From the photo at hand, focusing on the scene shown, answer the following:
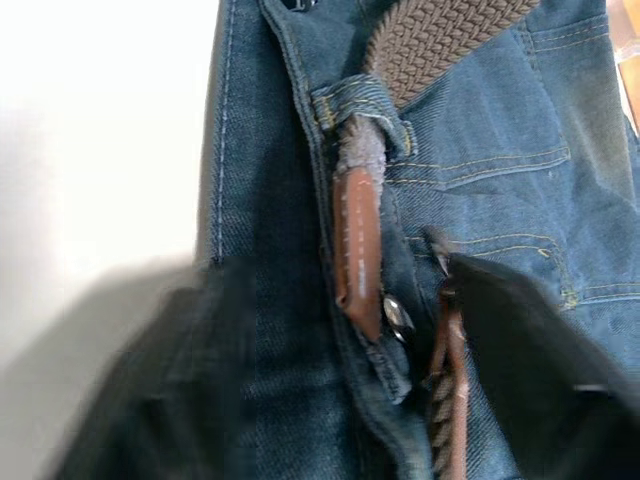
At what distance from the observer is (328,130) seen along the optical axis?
4.36 inches

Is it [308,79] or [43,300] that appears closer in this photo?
[43,300]

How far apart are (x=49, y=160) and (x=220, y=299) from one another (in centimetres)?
5.4

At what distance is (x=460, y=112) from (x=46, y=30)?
14.9cm

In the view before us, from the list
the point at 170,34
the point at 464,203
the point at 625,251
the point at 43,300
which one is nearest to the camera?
the point at 43,300

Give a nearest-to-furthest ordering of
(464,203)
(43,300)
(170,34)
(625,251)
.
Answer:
1. (43,300)
2. (170,34)
3. (464,203)
4. (625,251)

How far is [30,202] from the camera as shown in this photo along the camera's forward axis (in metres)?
0.09

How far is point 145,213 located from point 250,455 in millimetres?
62

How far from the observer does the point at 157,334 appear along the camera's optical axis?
6.9 centimetres

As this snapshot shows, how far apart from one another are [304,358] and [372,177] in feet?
0.16

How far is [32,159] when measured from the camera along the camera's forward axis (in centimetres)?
8.7

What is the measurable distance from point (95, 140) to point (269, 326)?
6.3 cm

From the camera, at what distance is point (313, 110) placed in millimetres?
114

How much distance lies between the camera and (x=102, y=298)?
87 millimetres

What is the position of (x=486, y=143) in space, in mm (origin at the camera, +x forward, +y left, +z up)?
(172, -74, 41)

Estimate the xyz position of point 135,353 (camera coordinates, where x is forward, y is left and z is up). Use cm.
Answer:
(6.5, 3.0, -2.0)

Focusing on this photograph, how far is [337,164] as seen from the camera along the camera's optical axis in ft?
0.34

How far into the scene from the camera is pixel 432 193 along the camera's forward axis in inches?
5.56

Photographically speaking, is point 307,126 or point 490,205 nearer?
point 307,126

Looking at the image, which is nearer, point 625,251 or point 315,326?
point 315,326

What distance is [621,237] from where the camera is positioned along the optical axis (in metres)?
0.21

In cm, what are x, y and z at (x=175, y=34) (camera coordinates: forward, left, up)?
(11.1, 4.1, 5.8)

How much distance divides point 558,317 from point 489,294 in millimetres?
15
